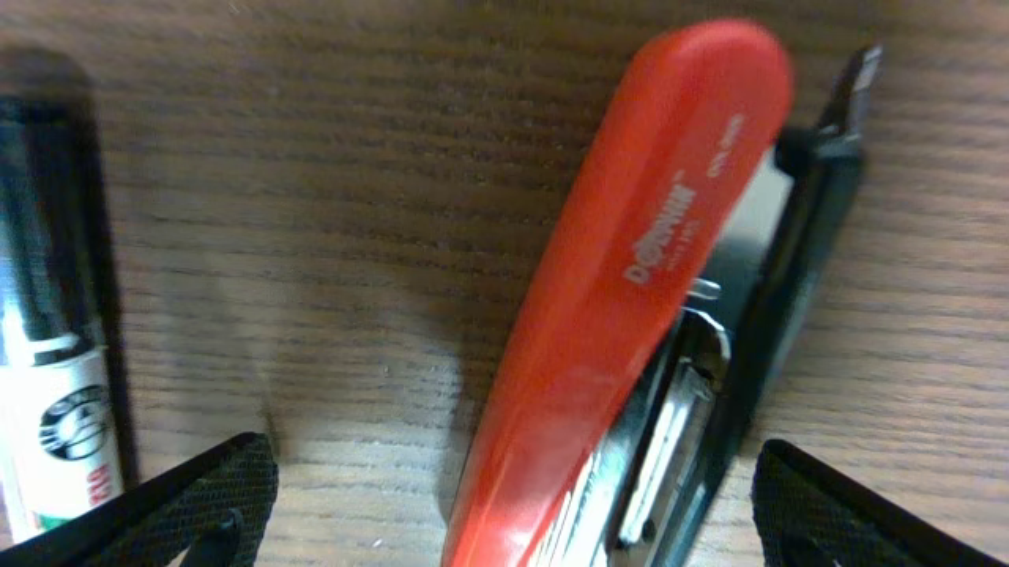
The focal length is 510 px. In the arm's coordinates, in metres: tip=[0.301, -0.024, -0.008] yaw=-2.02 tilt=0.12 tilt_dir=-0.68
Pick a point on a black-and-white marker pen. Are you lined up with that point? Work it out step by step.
Black-and-white marker pen: pixel (57, 449)
Where the gripper would land: (503, 464)
Gap right in the image ≈ -0.072 m
Gap up in the image ≈ 0.011 m
Image right, in the arm's axes = (cos(yaw), sin(yaw)) = (cos(-2.02), sin(-2.02)) = (-0.434, -0.901)
Image up, in the arm's axes = (-sin(yaw), cos(yaw)) = (0.901, -0.434)
Move = gap right * image right + gap up * image up = -0.072 * (-0.434, -0.901) + 0.011 * (0.901, -0.434) = (0.041, 0.060) m
New position = tip + move = (0.301, -0.024) + (0.041, 0.060) = (0.342, 0.036) m
Distance to move = sqrt(0.041^2 + 0.060^2) = 0.073 m
Lined up (within 0.02 m)? 0.073 >= 0.02, so no
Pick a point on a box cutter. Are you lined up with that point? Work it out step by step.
Box cutter: pixel (628, 388)
Where the gripper would land: (503, 464)
Gap right in the image ≈ 0.018 m
Gap up in the image ≈ 0.025 m
Image right, in the arm's axes = (cos(yaw), sin(yaw)) = (cos(-2.02), sin(-2.02)) = (-0.434, -0.901)
Image up, in the arm's axes = (-sin(yaw), cos(yaw)) = (0.901, -0.434)
Move = gap right * image right + gap up * image up = 0.018 * (-0.434, -0.901) + 0.025 * (0.901, -0.434) = (0.015, -0.027) m
New position = tip + move = (0.301, -0.024) + (0.015, -0.027) = (0.316, -0.051) m
Distance to move = sqrt(0.015^2 + (-0.027)^2) = 0.031 m
Lined up (within 0.02 m)? 0.031 >= 0.02, so no
